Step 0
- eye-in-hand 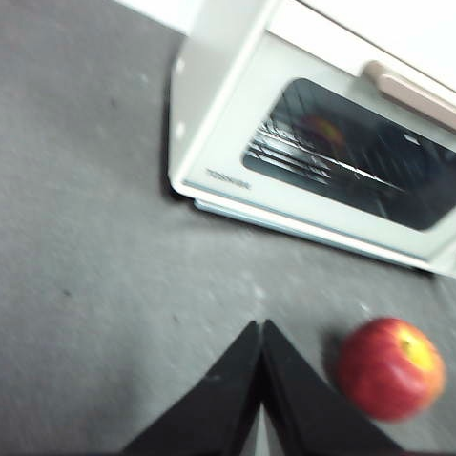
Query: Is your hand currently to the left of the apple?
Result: Yes
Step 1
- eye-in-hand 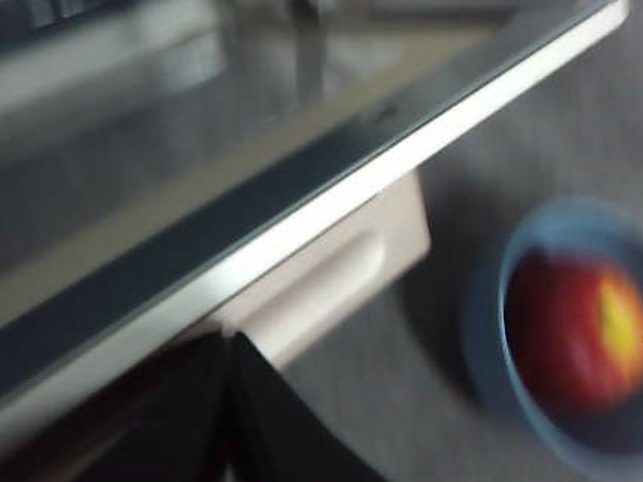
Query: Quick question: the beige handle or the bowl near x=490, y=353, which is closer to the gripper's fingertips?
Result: The beige handle
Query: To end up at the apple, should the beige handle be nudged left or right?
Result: Right
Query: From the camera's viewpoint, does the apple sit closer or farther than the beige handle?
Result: Farther
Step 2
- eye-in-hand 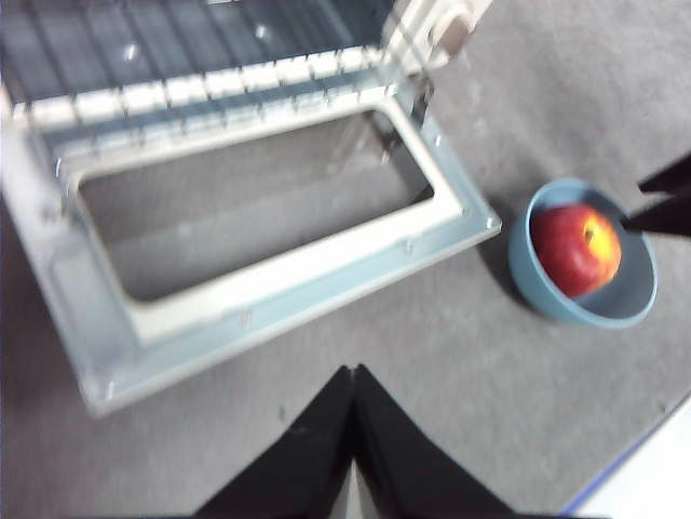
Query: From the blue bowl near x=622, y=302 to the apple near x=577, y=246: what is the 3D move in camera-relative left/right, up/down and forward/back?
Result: 4.8 cm left, 4.5 cm up, 2.5 cm back
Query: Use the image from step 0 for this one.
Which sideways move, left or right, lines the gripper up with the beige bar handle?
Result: Right
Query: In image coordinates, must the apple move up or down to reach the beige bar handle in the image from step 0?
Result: Up
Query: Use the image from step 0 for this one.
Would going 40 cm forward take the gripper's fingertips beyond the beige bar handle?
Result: Yes
